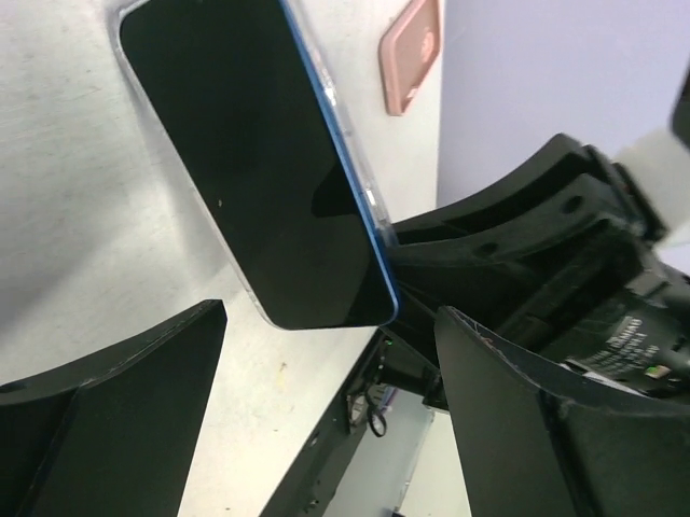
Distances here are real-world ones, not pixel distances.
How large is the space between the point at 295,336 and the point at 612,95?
1.683 feet

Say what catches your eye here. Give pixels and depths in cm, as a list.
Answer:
- black screen [259, 162]: 16.2 cm

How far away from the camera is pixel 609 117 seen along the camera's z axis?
551 mm

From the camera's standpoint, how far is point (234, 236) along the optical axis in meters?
0.188

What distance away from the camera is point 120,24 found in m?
0.152

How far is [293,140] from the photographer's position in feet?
0.499

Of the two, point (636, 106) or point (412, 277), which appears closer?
point (412, 277)

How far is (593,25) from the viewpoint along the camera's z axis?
50.8 centimetres

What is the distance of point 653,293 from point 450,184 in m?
0.567

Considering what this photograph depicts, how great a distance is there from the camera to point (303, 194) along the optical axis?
6.43 inches

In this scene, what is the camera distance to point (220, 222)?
187 millimetres

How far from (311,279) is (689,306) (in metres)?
0.152

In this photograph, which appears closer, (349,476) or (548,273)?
(548,273)

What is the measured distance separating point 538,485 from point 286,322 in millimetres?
149

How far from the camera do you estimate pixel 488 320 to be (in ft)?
0.558

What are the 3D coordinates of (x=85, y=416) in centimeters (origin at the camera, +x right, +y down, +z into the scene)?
(-4.4, 2.6, 7.2)

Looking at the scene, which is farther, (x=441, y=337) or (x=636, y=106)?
(x=636, y=106)

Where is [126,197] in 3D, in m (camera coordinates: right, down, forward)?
(-0.090, -0.027, 0.176)
